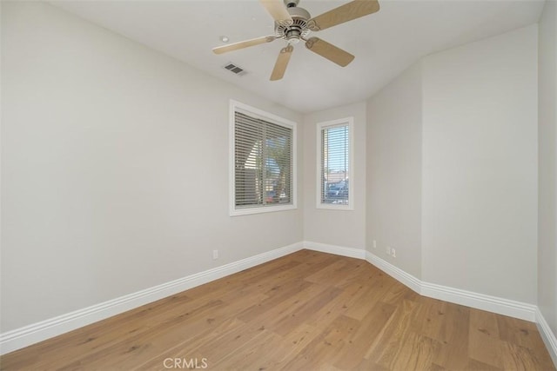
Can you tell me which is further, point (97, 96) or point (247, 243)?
point (247, 243)

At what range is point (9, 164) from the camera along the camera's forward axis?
181cm

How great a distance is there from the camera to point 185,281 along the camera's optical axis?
9.57 ft

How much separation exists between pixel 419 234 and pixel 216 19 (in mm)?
3088

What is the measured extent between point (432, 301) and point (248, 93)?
3.60 metres

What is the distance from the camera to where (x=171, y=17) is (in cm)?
214

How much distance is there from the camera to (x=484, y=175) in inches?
96.0

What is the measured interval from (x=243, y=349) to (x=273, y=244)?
7.68 feet

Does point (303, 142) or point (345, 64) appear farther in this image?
point (303, 142)

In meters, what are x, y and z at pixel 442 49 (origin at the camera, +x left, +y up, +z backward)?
(-1.77, 1.47, -2.62)

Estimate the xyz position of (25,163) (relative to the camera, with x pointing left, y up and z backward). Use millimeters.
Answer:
(1957, 168, -1878)

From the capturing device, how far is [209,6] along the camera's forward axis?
78.8 inches

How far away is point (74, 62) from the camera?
2.12 m

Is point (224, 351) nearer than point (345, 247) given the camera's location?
Yes

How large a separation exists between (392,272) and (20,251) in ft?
12.8

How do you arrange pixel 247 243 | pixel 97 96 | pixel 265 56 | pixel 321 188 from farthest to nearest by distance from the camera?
pixel 321 188
pixel 247 243
pixel 265 56
pixel 97 96

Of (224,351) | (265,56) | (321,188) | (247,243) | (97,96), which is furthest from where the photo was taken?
(321,188)

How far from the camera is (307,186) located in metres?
4.87

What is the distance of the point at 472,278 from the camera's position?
252cm

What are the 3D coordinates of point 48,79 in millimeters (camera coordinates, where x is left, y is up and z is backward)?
(1879, 867, -1979)

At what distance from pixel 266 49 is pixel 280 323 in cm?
276

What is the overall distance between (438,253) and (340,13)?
2.59 m

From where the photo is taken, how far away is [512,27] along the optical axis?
2.26 m
